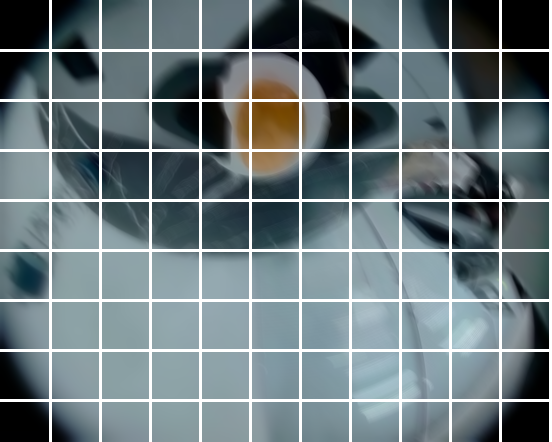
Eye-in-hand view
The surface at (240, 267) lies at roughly 0.94 m from the camera.
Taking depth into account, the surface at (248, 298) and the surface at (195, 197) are 0.88 m apart.
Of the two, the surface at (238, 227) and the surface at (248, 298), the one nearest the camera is the surface at (238, 227).
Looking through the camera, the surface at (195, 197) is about 0.21 m away.
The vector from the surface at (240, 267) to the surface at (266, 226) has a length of 0.77 m.
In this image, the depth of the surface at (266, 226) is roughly 0.30 m.
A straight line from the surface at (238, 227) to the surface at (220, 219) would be 0.04 m long.
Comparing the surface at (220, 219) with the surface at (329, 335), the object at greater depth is the surface at (329, 335).
